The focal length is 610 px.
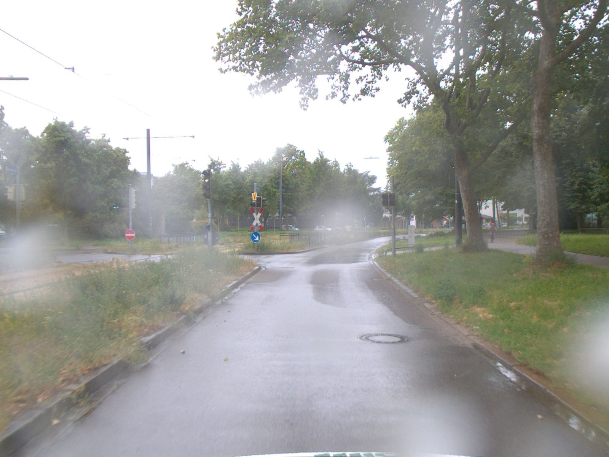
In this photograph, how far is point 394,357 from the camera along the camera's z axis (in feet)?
24.4

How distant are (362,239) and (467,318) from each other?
51.5 m

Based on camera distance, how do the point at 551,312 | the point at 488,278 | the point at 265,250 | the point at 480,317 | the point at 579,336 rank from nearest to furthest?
the point at 579,336 < the point at 551,312 < the point at 480,317 < the point at 488,278 < the point at 265,250

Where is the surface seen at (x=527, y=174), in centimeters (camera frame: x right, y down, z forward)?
(1791, -410, 4861)

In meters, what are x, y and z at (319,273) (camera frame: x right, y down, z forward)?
(0.49, 1.44, 20.66)

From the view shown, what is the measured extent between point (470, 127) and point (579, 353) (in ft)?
59.1

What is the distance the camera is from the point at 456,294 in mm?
12691

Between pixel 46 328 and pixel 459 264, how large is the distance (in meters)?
14.9

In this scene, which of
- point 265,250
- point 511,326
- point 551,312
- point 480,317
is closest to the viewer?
point 511,326

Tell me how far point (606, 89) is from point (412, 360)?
1942 centimetres

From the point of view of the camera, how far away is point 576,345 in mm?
7085

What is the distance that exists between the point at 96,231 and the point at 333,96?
4042cm

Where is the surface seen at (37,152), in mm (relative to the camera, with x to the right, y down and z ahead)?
(-20664, -5637, 48495)

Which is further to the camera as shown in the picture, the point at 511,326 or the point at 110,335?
the point at 511,326

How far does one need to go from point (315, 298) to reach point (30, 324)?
6982mm

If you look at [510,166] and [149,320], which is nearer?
[149,320]

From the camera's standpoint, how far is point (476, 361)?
7375 millimetres

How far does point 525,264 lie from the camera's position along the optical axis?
17377 millimetres

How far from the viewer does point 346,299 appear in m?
13.5

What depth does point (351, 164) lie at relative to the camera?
66962mm

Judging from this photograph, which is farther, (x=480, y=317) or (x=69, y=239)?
(x=69, y=239)

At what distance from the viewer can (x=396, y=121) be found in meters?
76.6

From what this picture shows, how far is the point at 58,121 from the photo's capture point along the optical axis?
58651 mm
